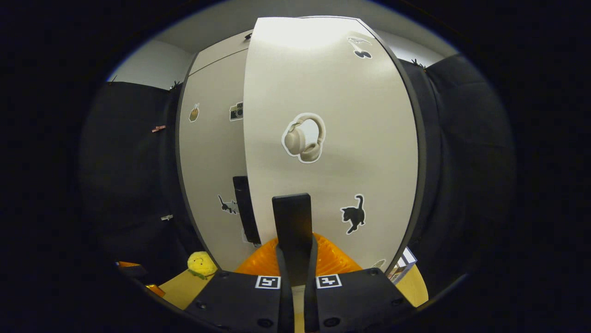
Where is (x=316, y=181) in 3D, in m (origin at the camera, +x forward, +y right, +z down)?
(0.136, 0.018, 0.011)

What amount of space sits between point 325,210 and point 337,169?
0.157 ft

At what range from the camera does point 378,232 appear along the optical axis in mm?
147

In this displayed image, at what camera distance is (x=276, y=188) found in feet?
0.432

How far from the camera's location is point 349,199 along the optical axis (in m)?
0.143

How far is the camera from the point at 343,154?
0.135m

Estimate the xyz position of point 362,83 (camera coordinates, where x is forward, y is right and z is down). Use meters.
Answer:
(0.124, 0.073, -0.107)

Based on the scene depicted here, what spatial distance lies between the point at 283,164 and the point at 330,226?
0.290 ft

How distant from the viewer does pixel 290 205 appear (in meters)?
0.118

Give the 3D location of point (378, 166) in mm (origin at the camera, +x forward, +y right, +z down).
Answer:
(139, 87, -4)

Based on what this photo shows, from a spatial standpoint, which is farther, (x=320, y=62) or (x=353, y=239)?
(x=353, y=239)

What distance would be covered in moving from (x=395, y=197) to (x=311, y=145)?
0.393 feet

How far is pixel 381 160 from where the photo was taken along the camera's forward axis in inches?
5.40

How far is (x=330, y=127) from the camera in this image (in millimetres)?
131

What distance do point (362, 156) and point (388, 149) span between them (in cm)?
3.5

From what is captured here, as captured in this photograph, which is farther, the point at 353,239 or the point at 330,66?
the point at 353,239

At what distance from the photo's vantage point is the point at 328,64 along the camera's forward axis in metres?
0.120

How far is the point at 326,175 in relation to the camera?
136 millimetres

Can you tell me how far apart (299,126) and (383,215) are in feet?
0.477

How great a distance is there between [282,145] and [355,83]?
112 mm
